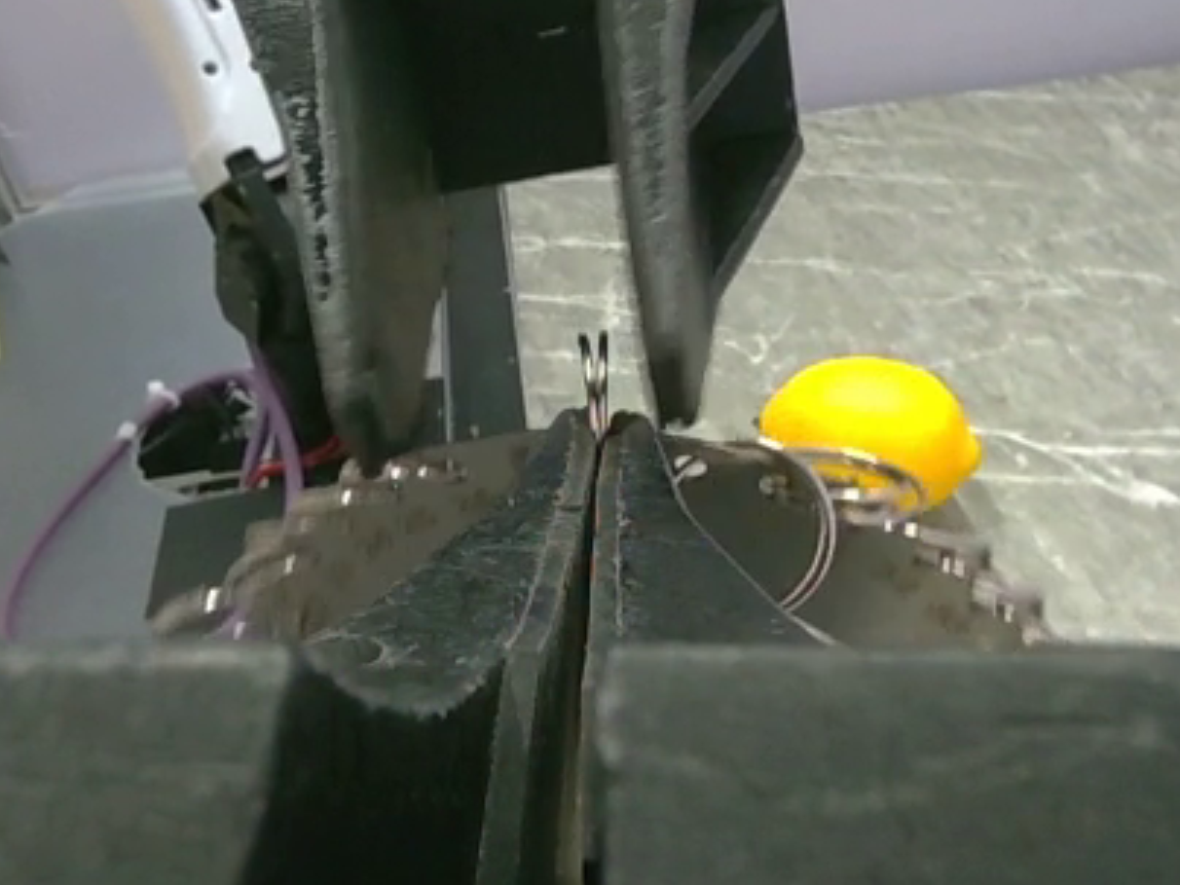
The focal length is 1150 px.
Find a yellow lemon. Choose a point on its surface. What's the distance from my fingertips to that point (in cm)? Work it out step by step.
Where the fingertips would meet: pixel (599, 439), depth: about 14.9 cm
Yellow lemon: pixel (889, 410), depth: about 46.5 cm
Forward = object depth - fingertip depth = 46.5 - 14.9 = 31.6 cm
Right of the fingertips: about 10.6 cm
Down from the fingertips: about 2.8 cm
Total distance = sqrt(forward^2 + right^2 + down^2) = sqrt(31.6^2 + 10.6^2 + 2.8^2) = 33.4 cm
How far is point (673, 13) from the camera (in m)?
0.142
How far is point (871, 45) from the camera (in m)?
0.824
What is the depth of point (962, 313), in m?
0.605
